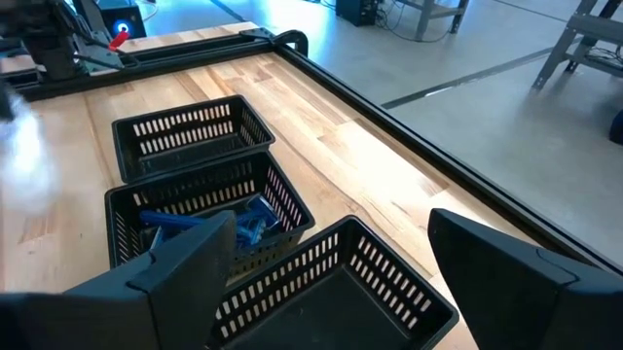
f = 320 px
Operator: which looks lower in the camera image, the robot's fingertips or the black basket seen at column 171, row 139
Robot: the robot's fingertips
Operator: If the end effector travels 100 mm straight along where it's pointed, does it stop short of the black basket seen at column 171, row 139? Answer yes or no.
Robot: yes
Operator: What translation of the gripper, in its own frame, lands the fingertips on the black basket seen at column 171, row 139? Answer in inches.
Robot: 7.3 in to the left, 1.7 in down and 11.4 in forward
